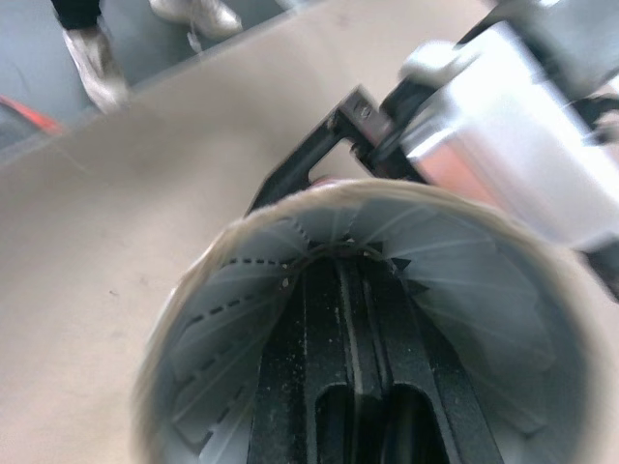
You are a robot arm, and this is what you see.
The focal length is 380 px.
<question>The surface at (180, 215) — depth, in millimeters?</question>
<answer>It's roughly 192mm from the lens.</answer>
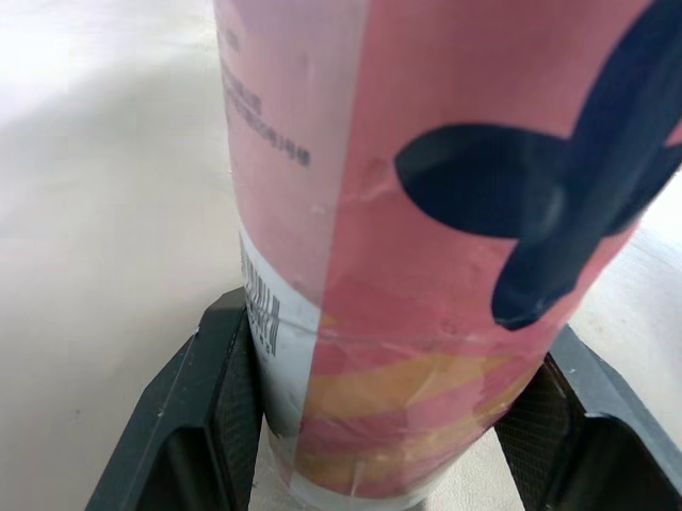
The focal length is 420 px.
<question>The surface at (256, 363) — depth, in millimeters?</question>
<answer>It's roughly 72mm from the lens.</answer>
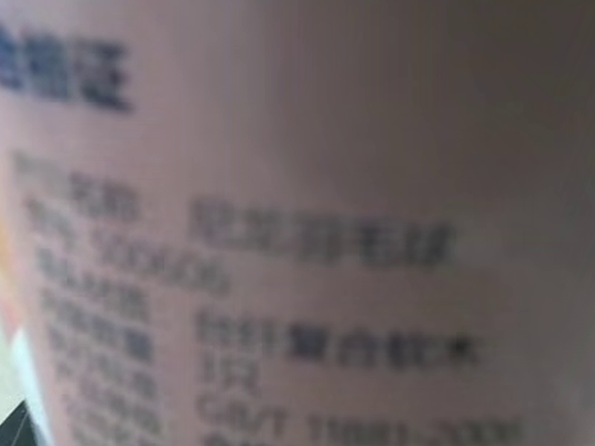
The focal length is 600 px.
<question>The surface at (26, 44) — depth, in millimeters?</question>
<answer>It's roughly 48mm from the lens.</answer>
